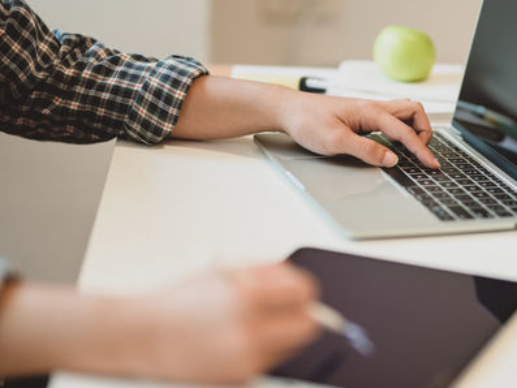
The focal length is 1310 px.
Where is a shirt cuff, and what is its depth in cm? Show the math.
Position in the image: (162, 99)
Edge pixels: (134, 139), (186, 57)
Span in pixels = sqrt((186 - 134)^2 + (139 - 57)^2) = 97 px
Actual span: about 10.1 cm
Depth = focal length * actual span / span in pixels = 1310 * 10.1 / 97 = 136.4 cm
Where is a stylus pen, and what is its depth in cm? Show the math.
Position in the image: (341, 327)
Edge pixels: (311, 305), (373, 350)
Span in pixels = sqrt((373 - 311)^2 + (350 - 305)^2) = 77 px
Actual span: about 5.7 cm
Depth = focal length * actual span / span in pixels = 1310 * 5.7 / 77 = 97.0 cm
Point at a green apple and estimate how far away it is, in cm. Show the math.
Position in the image: (404, 54)
Edge pixels: (377, 38), (430, 68)
Span in pixels = sqrt((430 - 377)^2 + (68 - 38)^2) = 61 px
Actual span: about 8.0 cm
Depth = focal length * actual span / span in pixels = 1310 * 8.0 / 61 = 171.8 cm
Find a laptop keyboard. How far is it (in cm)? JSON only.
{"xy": [456, 184], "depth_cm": 127.7}
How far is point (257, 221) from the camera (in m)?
1.170
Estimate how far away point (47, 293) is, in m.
0.928
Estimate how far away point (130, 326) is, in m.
0.907
